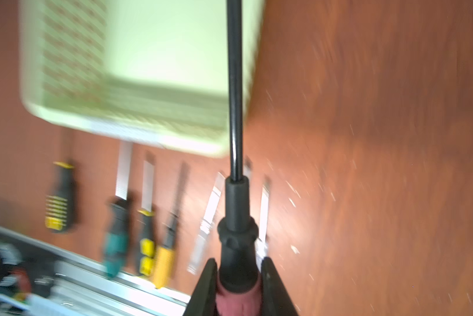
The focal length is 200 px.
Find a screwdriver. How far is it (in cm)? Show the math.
Position in the image: (118, 234)
Edge pixels: (111, 277), (132, 144)
Apparent size = sqrt((132 - 111)**2 + (277 - 144)**2) = 135 px
Real size ~ 17.5 cm
Depth = focal length * real size / apparent size = 200 * 17.5 / 135 = 25.9 cm
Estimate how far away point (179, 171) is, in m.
0.260
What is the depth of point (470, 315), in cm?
21.8
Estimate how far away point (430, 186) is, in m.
0.212
